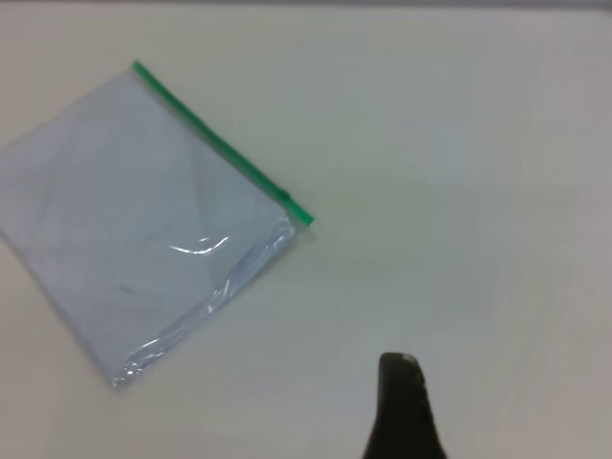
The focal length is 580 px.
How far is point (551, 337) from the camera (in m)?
0.498
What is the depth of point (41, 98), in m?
0.675
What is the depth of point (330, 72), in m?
0.658
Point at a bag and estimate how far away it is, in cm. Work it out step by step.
Pixel: (144, 219)
Edge pixels: (41, 286), (221, 139)
Span in pixels = √((221 − 41)² + (286 − 139)²) = 232 px
Real span ≈ 23.1 cm
Distance from the camera = focal length × real span ÷ span in pixels = 580 × 23.1 ÷ 232 = 57.8 cm
